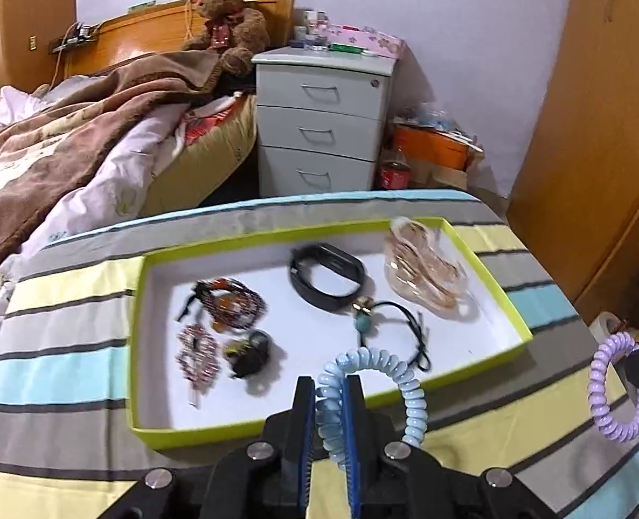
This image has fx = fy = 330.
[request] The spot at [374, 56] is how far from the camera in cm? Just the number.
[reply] 97.8
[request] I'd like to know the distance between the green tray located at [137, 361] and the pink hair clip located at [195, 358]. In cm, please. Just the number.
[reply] 4.3
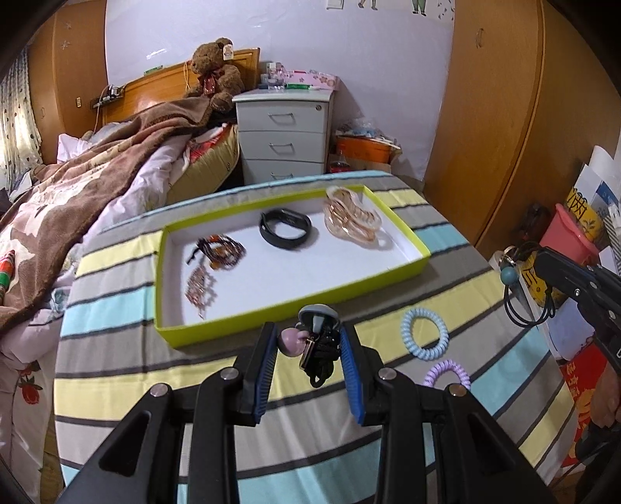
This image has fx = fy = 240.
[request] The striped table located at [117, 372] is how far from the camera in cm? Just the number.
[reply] 15.9
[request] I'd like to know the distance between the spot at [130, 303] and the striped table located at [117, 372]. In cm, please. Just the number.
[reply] 8.3
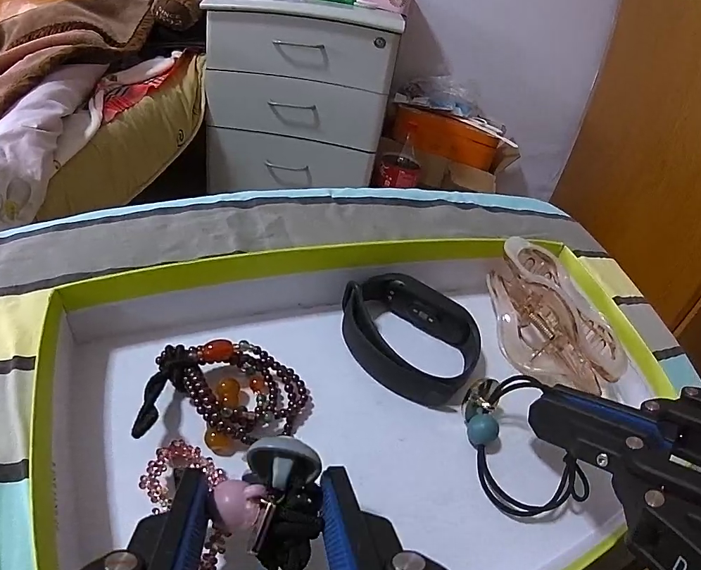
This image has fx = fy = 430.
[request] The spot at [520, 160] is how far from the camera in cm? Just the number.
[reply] 133.8
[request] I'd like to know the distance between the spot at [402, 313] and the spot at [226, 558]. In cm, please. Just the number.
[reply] 13.5
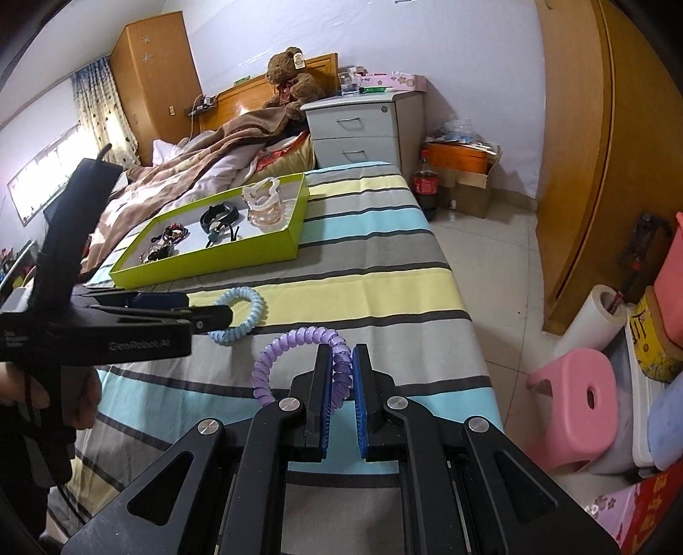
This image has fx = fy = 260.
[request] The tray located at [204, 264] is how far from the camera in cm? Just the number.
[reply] 24.7
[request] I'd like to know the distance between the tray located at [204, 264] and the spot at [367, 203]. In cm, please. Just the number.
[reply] 19.6
